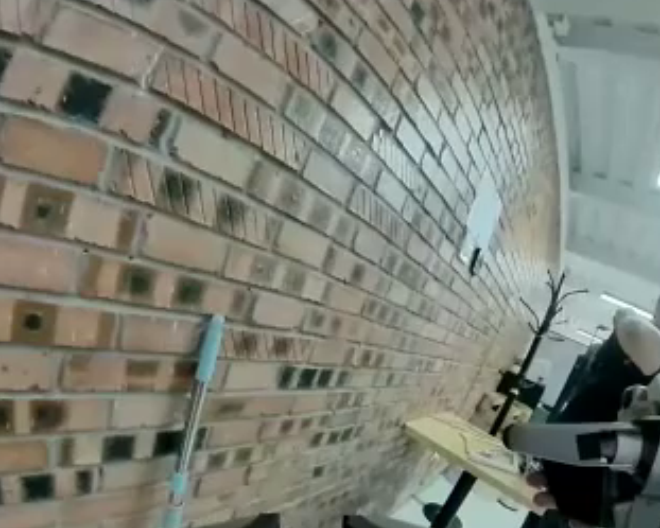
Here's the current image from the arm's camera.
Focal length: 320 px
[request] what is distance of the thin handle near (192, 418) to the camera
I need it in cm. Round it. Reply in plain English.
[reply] Looks like 41cm.
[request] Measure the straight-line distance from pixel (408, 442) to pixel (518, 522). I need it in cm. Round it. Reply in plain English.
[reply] My estimate is 187cm.
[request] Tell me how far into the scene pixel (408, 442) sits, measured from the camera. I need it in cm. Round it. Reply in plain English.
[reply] Pixel (408, 442) sits about 127cm away.
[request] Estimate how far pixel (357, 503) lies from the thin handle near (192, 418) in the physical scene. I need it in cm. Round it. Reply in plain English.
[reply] Best guess: 105cm.
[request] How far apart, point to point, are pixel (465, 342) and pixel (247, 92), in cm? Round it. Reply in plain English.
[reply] Roughly 139cm.
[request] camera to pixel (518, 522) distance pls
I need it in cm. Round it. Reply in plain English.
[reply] Somewhere near 187cm.
